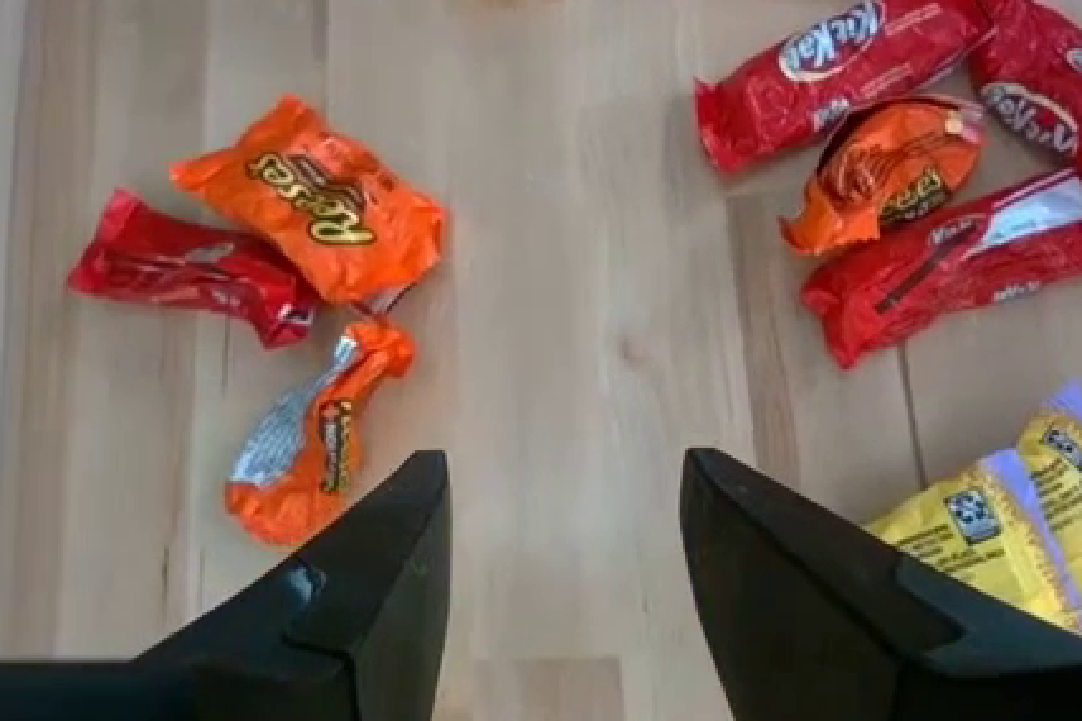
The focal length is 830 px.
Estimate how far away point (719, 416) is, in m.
0.243
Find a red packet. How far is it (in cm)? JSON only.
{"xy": [163, 259], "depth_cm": 26.7}
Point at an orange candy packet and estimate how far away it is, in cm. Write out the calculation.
Location: (903, 153)
Endpoints: (856, 119), (907, 221)
Apparent span = sqrt((907 - 856)^2 + (221 - 119)^2) = 114 px
True span: about 3.3 cm
Distance = focal length * true span / apparent span = 830 * 3.3 / 114 = 24.0 cm
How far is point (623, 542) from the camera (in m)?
0.240
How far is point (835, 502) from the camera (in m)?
0.233
